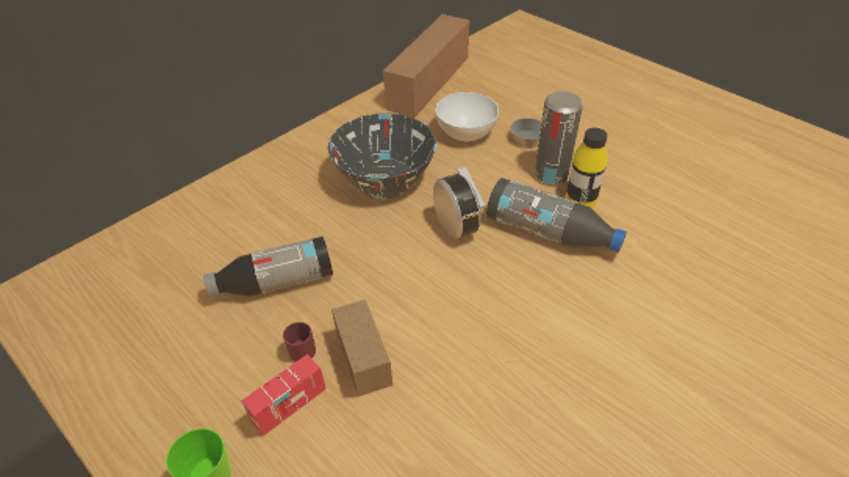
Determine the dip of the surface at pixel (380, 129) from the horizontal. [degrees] 65 deg
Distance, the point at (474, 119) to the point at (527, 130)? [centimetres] 9.2 cm
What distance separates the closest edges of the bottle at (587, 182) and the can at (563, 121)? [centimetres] 1.8 cm
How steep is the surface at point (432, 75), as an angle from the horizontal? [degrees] 90 deg
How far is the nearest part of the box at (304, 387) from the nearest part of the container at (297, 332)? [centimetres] 2.1 cm
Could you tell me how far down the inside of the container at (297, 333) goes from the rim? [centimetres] 3.3 cm
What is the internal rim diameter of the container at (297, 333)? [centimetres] 3.0 cm
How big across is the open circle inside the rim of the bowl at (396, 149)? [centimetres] 15.4 cm
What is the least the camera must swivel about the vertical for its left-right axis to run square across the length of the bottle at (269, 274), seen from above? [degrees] 72 deg
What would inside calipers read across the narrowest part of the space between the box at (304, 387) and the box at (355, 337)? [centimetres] 3.1 cm
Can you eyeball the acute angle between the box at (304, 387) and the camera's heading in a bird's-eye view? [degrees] 48 deg
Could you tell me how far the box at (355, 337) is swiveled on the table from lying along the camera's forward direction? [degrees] 19 deg
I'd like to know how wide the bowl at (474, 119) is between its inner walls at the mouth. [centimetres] 10.0 cm
